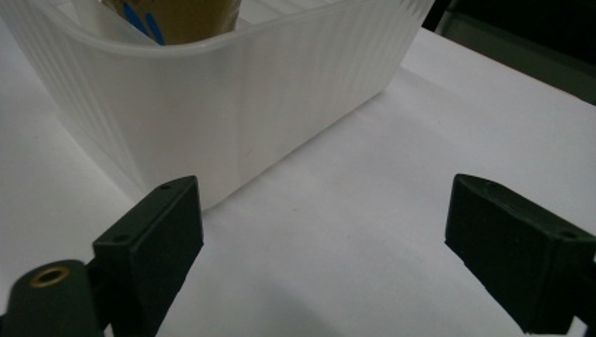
distance camera the box at 232,106
No need to be exact. 0.13 m
is pixel 148,320 closer than 0.03 m to the camera no
Say the depth of pixel 395,122. No need to be exact. 0.29 m
Does pixel 236,256 sit beyond the 0.3 m mark from the camera? no
Who's closer to the camera, pixel 156,201 or pixel 208,131? pixel 156,201
How much distance separates the camera from pixel 579,72? No need to be exact. 1.32 m
